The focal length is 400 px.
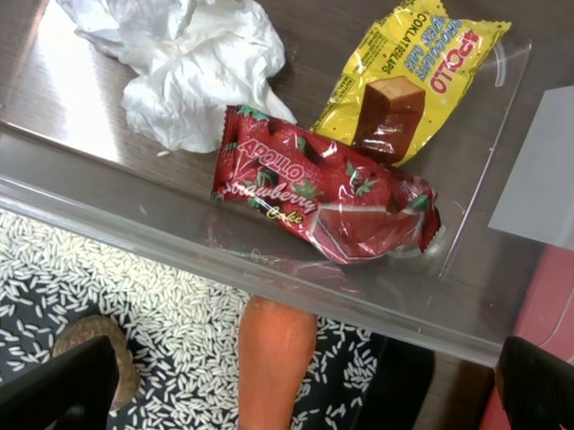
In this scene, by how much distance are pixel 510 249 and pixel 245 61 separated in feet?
0.631

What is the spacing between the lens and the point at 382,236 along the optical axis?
0.594ft

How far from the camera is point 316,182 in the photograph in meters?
0.188

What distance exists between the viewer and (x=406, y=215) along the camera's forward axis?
178 millimetres

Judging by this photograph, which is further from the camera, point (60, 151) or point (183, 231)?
point (60, 151)

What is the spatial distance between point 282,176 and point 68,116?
0.111m

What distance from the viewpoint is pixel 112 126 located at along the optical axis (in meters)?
0.203

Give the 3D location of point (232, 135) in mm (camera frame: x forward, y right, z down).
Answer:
(179, -24, -36)

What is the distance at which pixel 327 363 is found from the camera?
230 millimetres

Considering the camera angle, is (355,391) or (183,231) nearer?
(183,231)

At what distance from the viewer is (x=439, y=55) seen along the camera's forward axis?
18.3cm

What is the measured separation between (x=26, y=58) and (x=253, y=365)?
7.23 inches

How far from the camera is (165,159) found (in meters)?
0.207

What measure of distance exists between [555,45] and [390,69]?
10.7 cm

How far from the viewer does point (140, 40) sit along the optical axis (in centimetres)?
16.3

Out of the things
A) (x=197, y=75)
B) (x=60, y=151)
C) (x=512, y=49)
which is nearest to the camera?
(x=197, y=75)

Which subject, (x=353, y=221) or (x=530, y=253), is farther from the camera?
(x=530, y=253)

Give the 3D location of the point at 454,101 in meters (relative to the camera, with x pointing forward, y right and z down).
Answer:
(0.181, 0.079, -0.054)

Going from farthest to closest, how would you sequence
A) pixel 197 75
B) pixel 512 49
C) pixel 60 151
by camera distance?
pixel 512 49, pixel 60 151, pixel 197 75

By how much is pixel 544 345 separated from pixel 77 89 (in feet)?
0.788

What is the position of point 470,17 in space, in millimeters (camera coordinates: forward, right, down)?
(219, 105, -113)

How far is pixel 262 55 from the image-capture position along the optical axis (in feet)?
0.608

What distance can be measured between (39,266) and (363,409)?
0.645 ft
